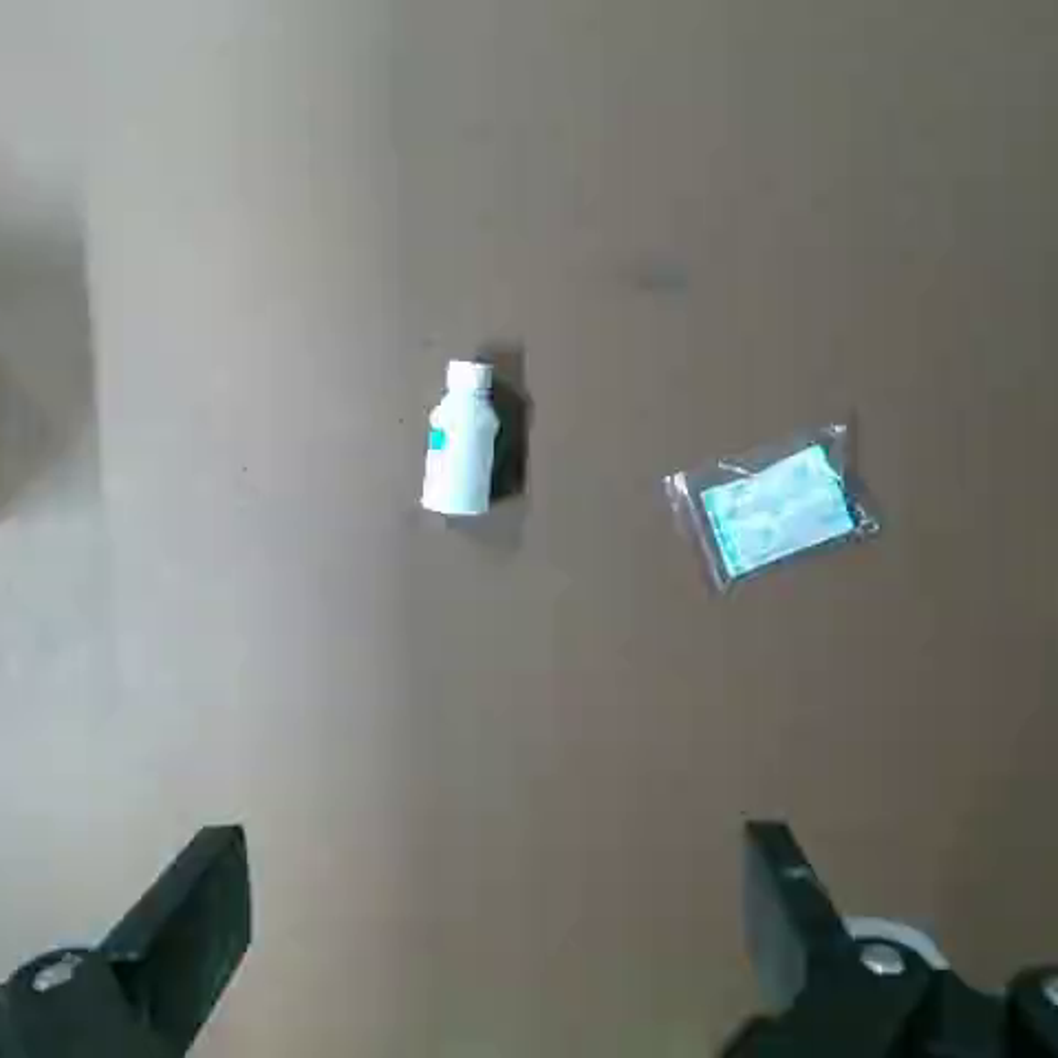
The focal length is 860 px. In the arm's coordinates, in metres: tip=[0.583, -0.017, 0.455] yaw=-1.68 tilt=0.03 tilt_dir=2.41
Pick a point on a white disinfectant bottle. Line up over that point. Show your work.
White disinfectant bottle: at (466, 419)
Spot straight below the gripper: (552, 519)
Error right in the image: about -0.053 m
Error up in the image: about 0.071 m
Image right, in the arm's axes = (cos(yaw), sin(yaw)) = (cos(-1.68), sin(-1.68)) = (-0.109, -0.994)
Image up, in the arm's axes = (-sin(yaw), cos(yaw)) = (0.994, -0.109)
Move = error right * image right + error up * image up = -0.053 * (-0.109, -0.994) + 0.071 * (0.994, -0.109) = (0.076, 0.045) m
Target = tip + move = (0.583, -0.017) + (0.076, 0.045) = (0.659, 0.028) m
Length of the move = sqrt(0.076^2 + 0.045^2) = 0.088 m
Lined up before the move (within 0.02 m)? 0.088 >= 0.02, so no
